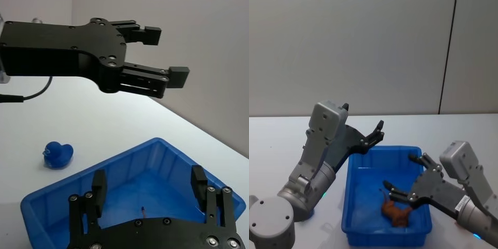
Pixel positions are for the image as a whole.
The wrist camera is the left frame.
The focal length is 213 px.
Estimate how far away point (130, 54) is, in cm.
70.7
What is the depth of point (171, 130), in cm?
53.9
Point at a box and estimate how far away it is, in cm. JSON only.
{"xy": [132, 166], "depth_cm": 35.1}
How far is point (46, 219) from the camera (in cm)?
26.5
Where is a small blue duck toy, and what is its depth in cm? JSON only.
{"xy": [57, 154], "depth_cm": 36.8}
